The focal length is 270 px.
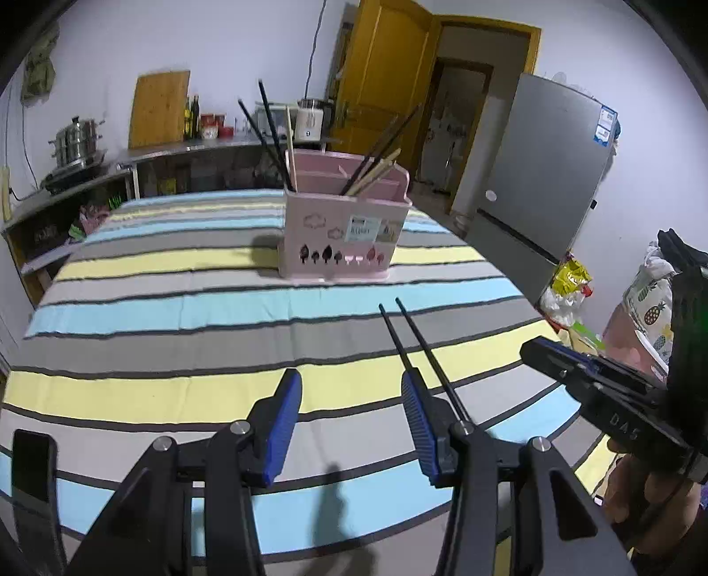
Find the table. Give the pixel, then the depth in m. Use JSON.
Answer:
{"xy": [177, 310], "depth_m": 0.246}

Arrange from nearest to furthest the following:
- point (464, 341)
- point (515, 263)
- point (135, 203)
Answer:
point (464, 341) < point (135, 203) < point (515, 263)

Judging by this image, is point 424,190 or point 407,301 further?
point 424,190

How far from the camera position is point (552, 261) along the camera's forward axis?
954mm

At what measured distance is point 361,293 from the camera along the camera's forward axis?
324 millimetres

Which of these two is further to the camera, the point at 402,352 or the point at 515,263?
the point at 515,263

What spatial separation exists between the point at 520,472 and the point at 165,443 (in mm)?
111

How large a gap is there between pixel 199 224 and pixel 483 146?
10.113 feet

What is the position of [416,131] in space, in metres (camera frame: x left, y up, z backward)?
(-0.530, 1.382, -1.821)

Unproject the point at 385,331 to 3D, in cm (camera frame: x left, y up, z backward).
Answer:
(-3.8, -2.8, -28.6)

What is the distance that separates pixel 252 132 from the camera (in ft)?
4.43

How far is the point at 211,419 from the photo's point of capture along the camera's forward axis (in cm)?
17.6

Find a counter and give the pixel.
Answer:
(70,193)

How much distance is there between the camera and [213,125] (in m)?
1.13

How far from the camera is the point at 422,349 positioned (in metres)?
0.28

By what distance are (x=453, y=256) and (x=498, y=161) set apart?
3.058ft

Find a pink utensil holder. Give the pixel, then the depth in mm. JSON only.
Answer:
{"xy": [341, 231], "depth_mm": 301}

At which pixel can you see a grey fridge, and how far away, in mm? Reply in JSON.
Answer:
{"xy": [544, 169], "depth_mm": 833}

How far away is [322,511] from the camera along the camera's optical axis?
14.3 centimetres

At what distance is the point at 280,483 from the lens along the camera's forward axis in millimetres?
154

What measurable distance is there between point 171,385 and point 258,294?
13.9 cm
